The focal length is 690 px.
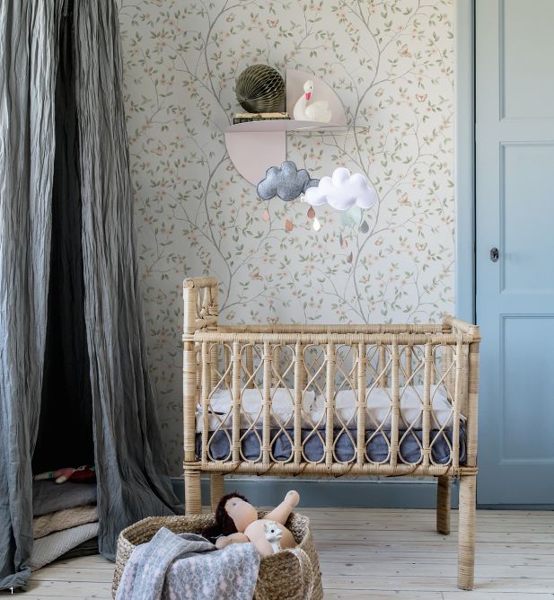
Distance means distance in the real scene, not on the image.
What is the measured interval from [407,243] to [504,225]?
1.25ft

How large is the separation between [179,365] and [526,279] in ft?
4.69

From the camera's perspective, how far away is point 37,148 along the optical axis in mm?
2121

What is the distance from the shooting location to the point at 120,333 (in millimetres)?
2463

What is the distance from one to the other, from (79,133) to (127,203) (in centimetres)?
32

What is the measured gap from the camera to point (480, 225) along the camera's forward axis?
270cm

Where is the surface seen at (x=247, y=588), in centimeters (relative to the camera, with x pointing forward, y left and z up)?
(160, 7, -67)

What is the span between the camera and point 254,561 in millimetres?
1628

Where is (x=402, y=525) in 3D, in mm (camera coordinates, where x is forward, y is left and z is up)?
(2543, -465, -833)

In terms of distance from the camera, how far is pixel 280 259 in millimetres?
2770

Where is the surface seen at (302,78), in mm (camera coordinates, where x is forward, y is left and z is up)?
(2715, -99, 875)

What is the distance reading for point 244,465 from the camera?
206cm

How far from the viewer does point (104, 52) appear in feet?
7.96

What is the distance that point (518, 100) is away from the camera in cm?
268

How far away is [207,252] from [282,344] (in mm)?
877

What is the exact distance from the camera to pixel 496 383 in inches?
107

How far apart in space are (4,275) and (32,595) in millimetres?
937

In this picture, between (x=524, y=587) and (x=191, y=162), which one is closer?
(x=524, y=587)

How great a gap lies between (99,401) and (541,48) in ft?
6.96

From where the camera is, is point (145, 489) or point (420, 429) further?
point (145, 489)

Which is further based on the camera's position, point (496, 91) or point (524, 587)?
point (496, 91)
